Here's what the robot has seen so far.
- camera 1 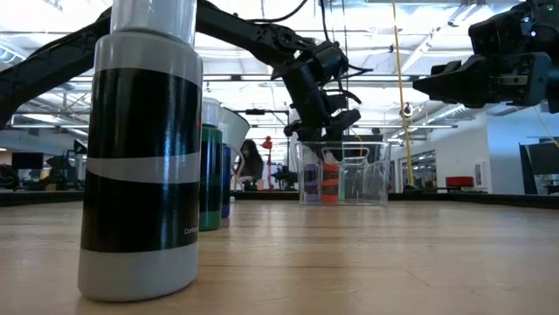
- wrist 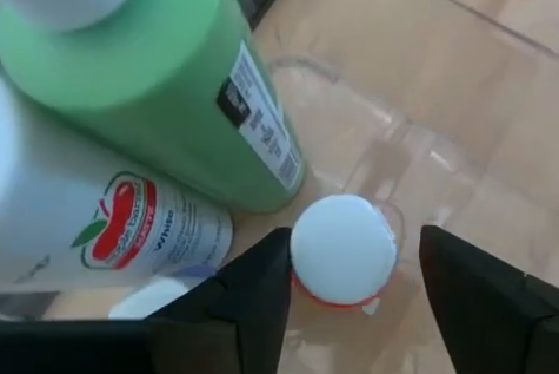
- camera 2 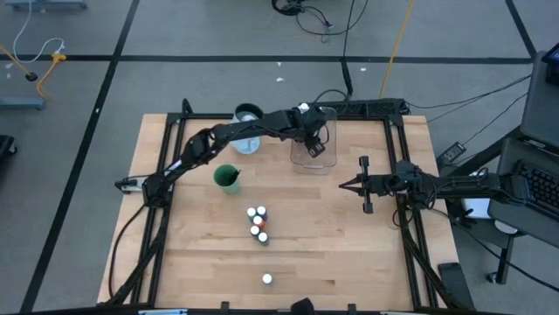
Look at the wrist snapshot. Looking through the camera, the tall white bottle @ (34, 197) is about 2.9 in away.
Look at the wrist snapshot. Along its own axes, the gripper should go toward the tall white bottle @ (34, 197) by 2.6 in to the left and 1.0 in up.
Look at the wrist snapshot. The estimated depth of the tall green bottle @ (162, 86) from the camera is 2.8 in.
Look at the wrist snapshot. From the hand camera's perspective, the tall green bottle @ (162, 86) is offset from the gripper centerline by 1.8 in up.
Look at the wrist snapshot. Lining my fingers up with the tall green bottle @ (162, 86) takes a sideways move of 1.5 in to the left.
